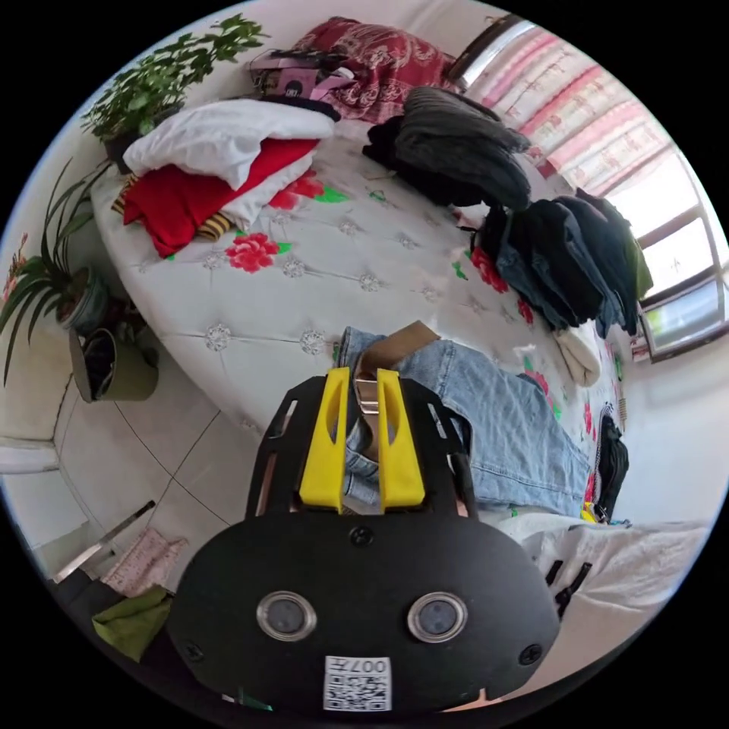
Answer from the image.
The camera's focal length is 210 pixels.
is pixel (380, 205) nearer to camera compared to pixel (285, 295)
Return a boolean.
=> False
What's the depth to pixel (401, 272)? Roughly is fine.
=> Around 38 cm.
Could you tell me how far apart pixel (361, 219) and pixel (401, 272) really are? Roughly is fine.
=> Around 14 cm.
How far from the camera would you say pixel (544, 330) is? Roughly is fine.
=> Around 56 cm.
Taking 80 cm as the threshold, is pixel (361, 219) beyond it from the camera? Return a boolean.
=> False
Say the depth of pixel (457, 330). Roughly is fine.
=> Around 39 cm.
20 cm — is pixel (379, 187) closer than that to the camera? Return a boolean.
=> False
